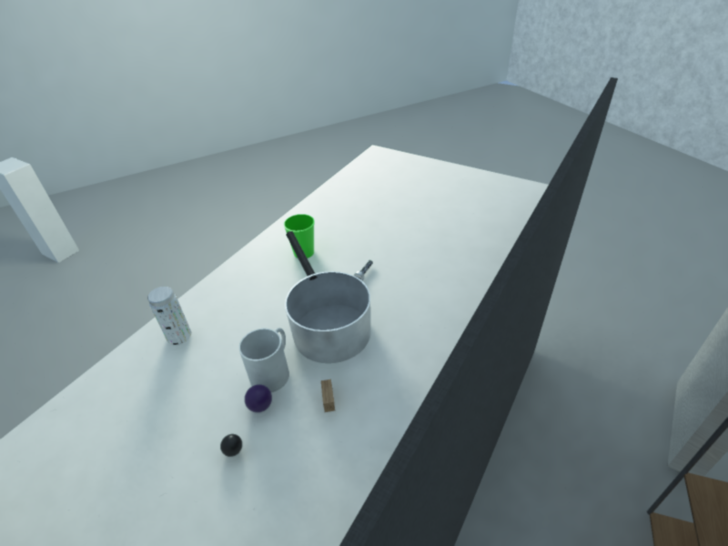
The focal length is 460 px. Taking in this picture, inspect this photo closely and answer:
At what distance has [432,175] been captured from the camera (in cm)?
171.8

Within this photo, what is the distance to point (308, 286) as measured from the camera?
3.769ft

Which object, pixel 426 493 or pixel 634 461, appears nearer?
pixel 426 493

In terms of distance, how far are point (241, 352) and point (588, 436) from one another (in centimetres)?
151.3

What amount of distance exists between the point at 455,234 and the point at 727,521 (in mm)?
1117

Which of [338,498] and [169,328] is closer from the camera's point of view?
[338,498]

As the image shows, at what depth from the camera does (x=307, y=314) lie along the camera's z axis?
1.190m

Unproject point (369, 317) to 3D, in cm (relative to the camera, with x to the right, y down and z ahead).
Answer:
(1.2, 10.3, 106.8)

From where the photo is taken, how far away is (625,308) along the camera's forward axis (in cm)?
234.3

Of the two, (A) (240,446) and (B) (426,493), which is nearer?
(B) (426,493)

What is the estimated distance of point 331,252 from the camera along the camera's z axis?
1.389 m

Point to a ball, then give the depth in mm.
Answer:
(257, 399), 945 mm

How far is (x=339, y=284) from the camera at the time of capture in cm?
116.4

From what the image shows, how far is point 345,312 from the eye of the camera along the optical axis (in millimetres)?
1188

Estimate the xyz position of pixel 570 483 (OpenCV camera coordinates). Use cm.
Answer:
(76.0, 77.7, 169.0)

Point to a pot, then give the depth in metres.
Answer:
(328, 311), 1.194 metres

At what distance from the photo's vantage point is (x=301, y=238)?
1.310 metres

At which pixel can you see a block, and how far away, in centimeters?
(328, 396), 96.5 centimeters

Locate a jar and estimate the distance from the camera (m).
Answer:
(169, 315), 1.068 m

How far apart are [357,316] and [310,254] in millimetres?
293

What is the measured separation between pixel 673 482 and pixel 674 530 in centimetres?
24.0
